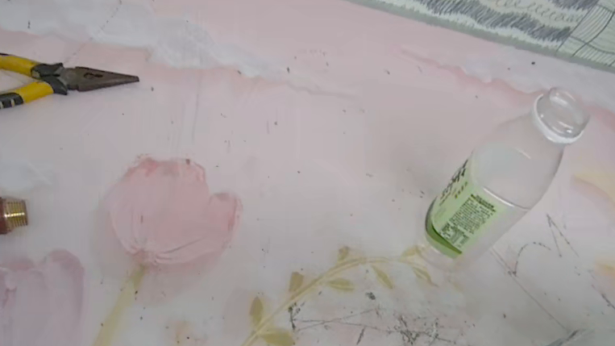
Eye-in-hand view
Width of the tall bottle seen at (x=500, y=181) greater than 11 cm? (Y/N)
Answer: N
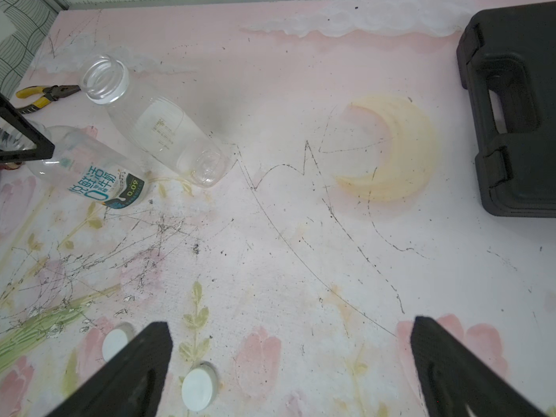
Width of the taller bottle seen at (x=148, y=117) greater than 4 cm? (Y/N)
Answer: Y
